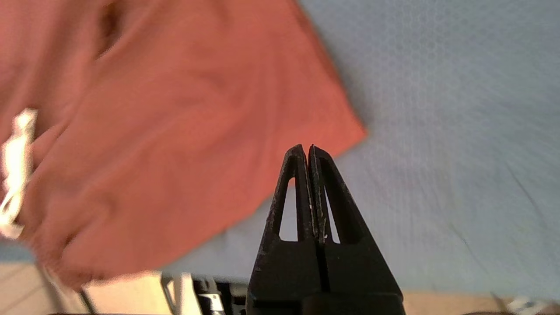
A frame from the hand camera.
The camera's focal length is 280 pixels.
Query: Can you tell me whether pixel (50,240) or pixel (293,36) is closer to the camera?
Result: pixel (293,36)
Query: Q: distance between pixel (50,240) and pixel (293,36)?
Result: roughly 39.5 cm
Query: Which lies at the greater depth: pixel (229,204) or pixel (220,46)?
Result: pixel (229,204)
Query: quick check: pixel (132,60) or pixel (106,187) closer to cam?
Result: pixel (132,60)
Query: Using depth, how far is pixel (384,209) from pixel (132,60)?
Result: roughly 28.9 cm
